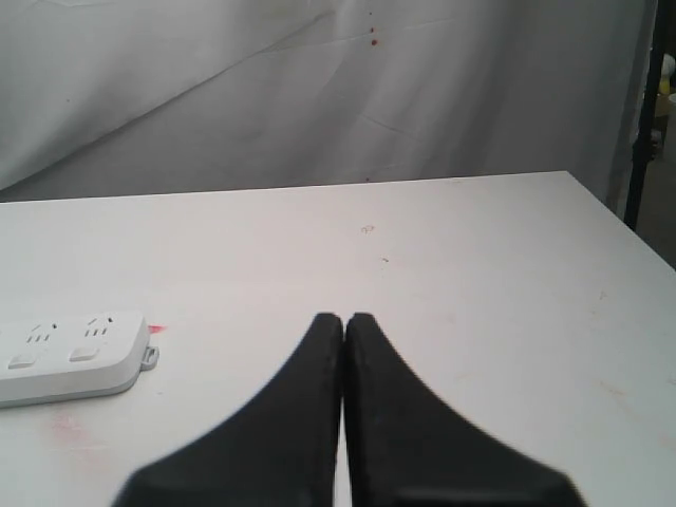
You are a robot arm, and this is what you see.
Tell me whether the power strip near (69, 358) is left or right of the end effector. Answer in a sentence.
To center on the power strip near (69, 358), the arm must translate left.
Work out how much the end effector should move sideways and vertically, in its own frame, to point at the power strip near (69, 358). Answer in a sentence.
The sideways and vertical offset from the gripper's axis to the power strip near (69, 358) is 18.8 cm to the left and 14.1 cm down.
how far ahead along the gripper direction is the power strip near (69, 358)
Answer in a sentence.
The power strip near (69, 358) lies ahead of the gripper tips, along the gripper axis, by 21.7 cm.
